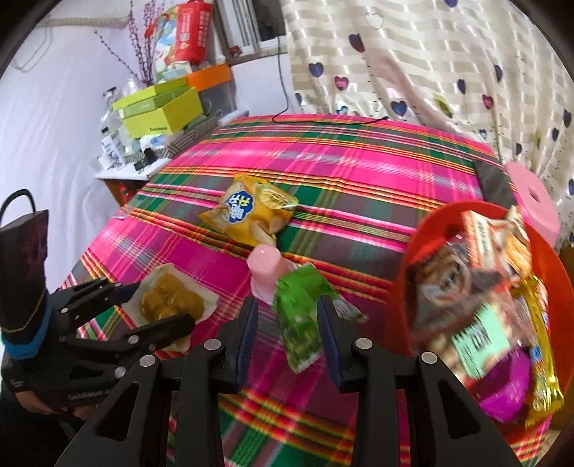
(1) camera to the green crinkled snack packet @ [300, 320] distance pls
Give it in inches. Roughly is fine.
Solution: 5 in
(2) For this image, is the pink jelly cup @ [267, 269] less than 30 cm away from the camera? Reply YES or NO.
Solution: YES
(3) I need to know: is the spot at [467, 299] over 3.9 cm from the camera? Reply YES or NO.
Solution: YES
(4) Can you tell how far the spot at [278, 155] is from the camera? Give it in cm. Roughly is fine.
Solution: 38 cm
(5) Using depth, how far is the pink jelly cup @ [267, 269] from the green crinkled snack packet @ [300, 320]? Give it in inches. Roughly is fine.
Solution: 2 in
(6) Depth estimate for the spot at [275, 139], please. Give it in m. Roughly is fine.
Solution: 0.43 m
